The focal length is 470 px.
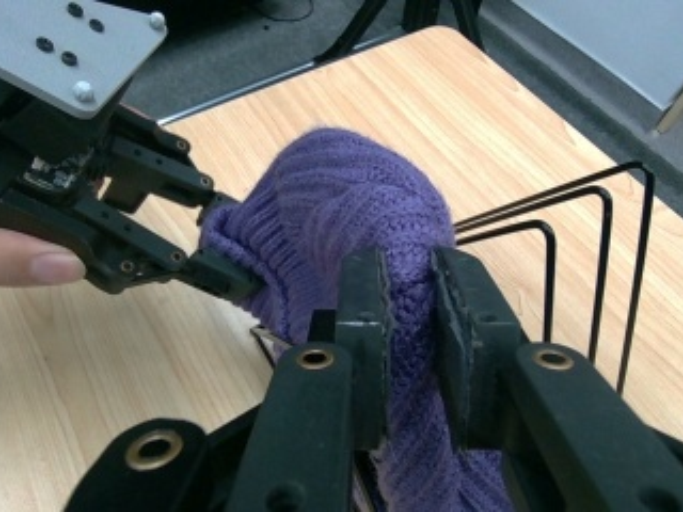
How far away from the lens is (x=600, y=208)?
1.271ft

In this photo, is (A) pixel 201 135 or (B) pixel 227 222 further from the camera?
(A) pixel 201 135

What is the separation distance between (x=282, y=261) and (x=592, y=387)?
15.4 centimetres

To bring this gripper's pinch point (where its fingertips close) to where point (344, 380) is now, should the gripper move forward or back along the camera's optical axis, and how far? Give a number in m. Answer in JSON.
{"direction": "back", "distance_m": 0.047}

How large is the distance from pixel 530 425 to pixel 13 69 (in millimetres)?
165

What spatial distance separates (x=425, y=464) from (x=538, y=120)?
1.398 feet

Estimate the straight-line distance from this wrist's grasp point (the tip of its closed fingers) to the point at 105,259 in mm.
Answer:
138

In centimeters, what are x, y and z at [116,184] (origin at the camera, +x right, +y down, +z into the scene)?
(-11.0, -3.5, 23.4)

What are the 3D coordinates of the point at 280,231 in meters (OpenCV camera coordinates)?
(-0.025, -0.010, 0.197)

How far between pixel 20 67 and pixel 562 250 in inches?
14.00

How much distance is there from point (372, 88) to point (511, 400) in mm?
434

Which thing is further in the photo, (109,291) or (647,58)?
(647,58)

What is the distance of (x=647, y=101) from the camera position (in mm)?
1226

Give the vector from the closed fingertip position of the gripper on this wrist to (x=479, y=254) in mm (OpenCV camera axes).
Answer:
(94, -7, 250)

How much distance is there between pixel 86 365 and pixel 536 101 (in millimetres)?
454

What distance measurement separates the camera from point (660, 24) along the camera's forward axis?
3.660ft

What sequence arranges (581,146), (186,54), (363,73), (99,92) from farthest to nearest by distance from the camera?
(186,54) > (363,73) > (581,146) > (99,92)

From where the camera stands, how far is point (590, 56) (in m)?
1.311

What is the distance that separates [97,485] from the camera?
0.052m

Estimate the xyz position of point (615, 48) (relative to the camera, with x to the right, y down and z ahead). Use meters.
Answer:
(0.765, -0.581, 1.241)

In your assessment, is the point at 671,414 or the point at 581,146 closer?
the point at 671,414

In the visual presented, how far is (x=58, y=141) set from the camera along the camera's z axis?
0.570ft

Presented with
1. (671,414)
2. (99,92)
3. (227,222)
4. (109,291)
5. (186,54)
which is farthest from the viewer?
(186,54)

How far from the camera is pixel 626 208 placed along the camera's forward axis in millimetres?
388

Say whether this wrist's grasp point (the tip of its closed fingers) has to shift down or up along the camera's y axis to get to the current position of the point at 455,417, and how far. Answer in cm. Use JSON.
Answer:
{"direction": "down", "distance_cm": 2.3}

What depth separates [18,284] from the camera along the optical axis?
188mm

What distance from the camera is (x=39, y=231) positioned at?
18.2cm
